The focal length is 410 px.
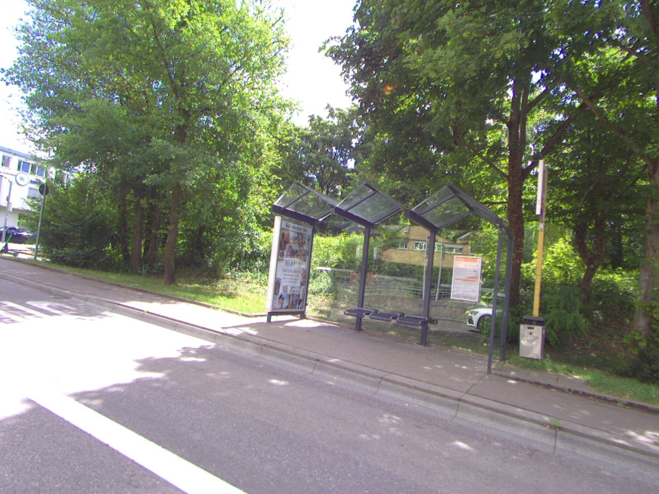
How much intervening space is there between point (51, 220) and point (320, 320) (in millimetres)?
13319

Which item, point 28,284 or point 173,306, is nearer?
point 173,306

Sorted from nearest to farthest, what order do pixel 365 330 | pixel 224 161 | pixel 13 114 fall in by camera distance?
pixel 365 330 < pixel 224 161 < pixel 13 114

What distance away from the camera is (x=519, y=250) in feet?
36.7

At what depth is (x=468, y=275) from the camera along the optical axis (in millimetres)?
7958

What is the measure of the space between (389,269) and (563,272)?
588cm

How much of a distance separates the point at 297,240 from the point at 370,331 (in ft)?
9.56

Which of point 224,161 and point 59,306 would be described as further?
point 224,161

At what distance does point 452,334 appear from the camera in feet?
34.1

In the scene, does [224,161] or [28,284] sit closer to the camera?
[28,284]

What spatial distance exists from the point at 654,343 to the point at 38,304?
1173 cm

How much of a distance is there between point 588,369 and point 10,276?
14.1 meters

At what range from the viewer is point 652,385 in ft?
22.6

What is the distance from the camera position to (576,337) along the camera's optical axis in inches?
391

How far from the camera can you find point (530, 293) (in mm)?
11596

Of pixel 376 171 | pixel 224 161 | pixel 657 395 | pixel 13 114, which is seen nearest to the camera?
pixel 657 395

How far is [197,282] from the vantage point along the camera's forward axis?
16.4 metres

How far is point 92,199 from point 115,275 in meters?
4.09

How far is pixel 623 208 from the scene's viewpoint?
10362 millimetres

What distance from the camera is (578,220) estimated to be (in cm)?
1027

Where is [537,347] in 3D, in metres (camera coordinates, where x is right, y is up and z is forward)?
(3.61, -1.68, 7.00)

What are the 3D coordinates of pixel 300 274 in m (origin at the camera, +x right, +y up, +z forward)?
(-0.67, -0.63, 9.56)

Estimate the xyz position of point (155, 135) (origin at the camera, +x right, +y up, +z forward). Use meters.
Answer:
(-5.12, 3.17, 12.13)
